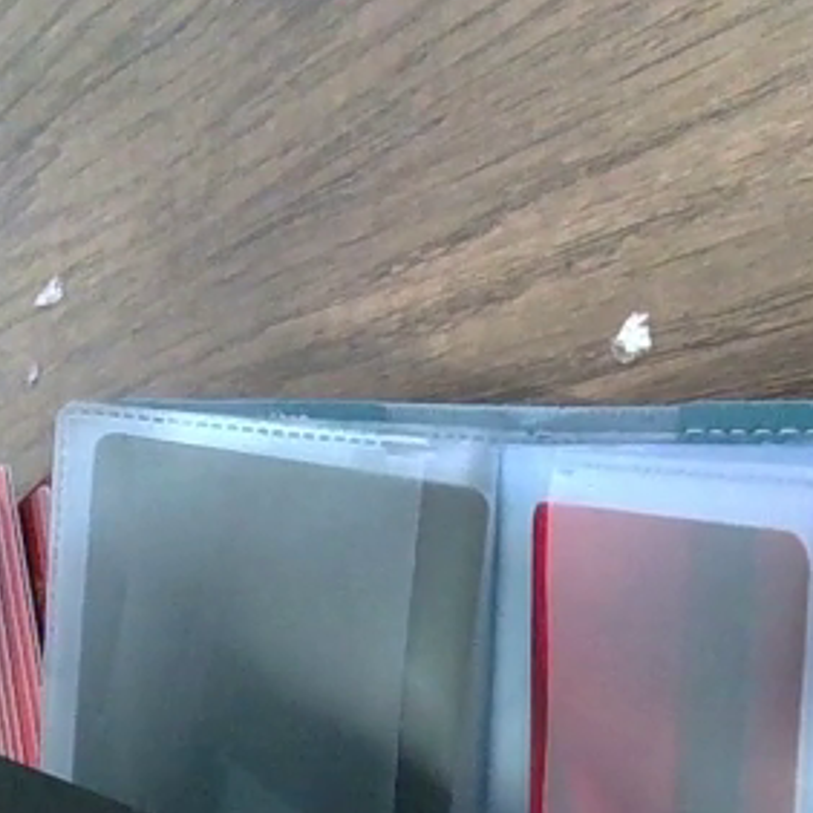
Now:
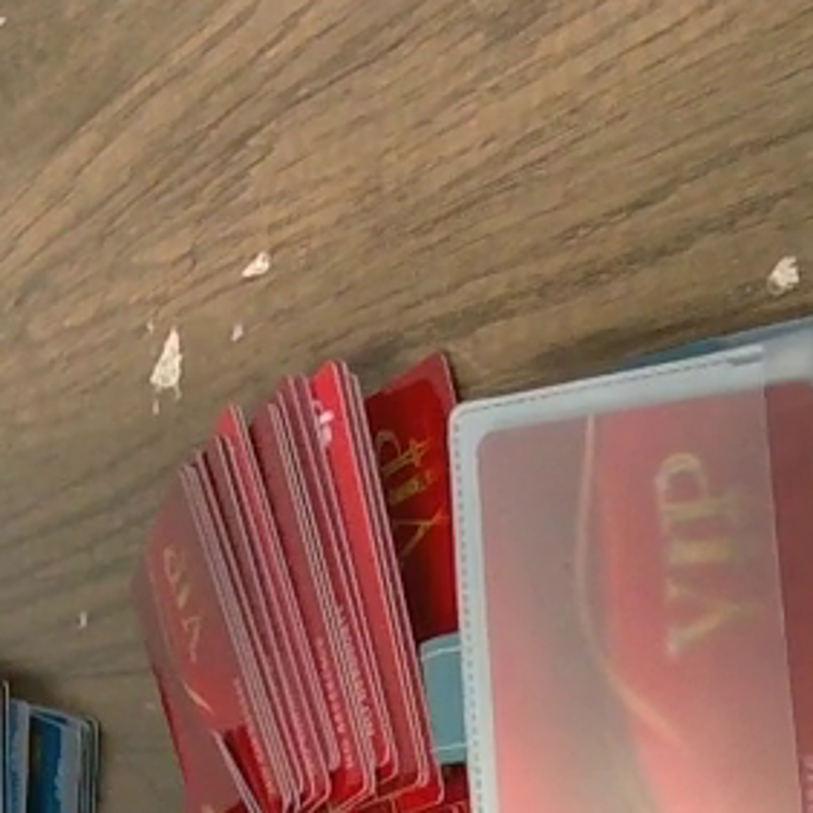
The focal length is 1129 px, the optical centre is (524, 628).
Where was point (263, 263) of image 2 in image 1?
[56, 291]
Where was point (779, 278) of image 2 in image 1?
[628, 340]
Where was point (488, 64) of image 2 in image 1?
[285, 51]
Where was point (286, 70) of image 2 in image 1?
[70, 54]
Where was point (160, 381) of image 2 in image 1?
out of view
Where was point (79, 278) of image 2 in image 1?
out of view
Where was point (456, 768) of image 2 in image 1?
out of view
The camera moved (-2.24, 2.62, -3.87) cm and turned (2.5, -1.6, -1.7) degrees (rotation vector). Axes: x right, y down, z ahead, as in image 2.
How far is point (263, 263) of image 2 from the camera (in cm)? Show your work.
Same point in image 1: (56, 291)
Lens distortion: small
With the camera's turn undone = (56, 291) rotated by (-2.5, 1.6, 1.7) degrees = (107, 334)
Shift in x = 107 − 263 = -156 px
Pixels from centre = 107 − 524 = -417 px
Depth = (focal length × move right − pixels from centre × move ahead) ÷ shift = (1129 × (-2.24) − (-417) × (-3.87)) ÷ (-156) = (-2528.96 − 1613.79) ÷ (-156) = -4142.75 ÷ (-156) = 26.6 cm
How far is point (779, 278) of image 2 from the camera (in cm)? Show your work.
Same point in image 1: (628, 340)
Lens distortion: small
With the camera's turn undone = (628, 340) rotated by (-2.5, 1.6, 1.7) degrees = (666, 395)
Shift in y = 395 − 278 = 117 px
Pixels from centre = 395 − 628 = -233 px
Depth = (focal length × move down − pixels from centre × move ahead) ÷ shift = (1129 × 2.62 − (-233) × (-3.87)) ÷ 117 = (2957.98 − 901.71) ÷ 117 = 2056.27 ÷ 117 = 17.6 cm
